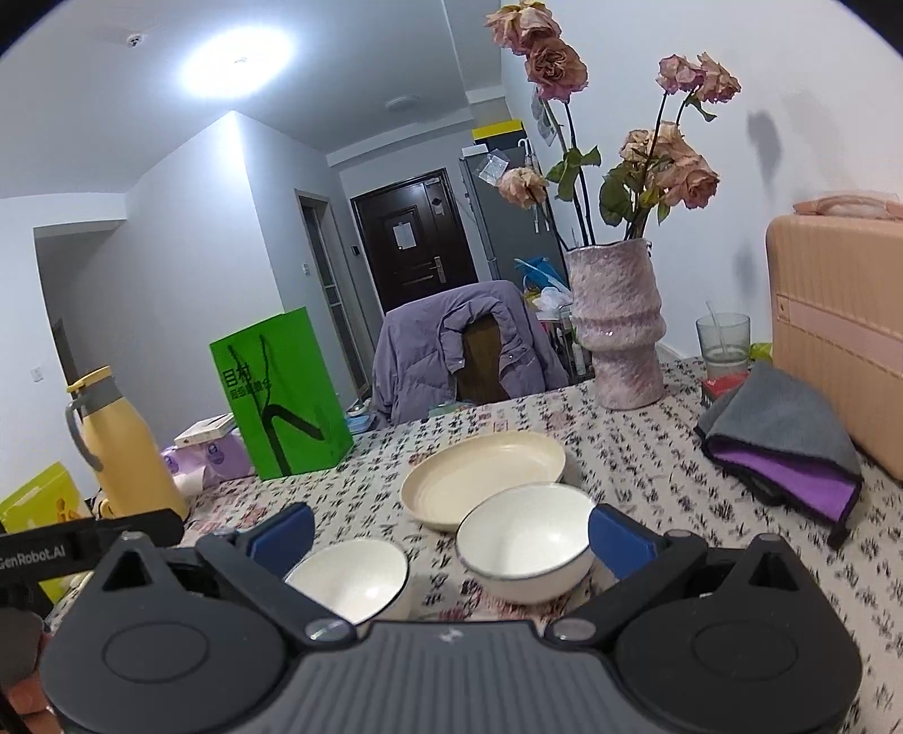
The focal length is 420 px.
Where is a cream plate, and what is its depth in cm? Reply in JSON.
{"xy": [486, 480], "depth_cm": 53.9}
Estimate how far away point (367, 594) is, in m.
0.364
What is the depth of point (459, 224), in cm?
468.0
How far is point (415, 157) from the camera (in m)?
4.402
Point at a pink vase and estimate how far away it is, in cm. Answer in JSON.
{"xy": [618, 328], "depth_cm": 55.6}
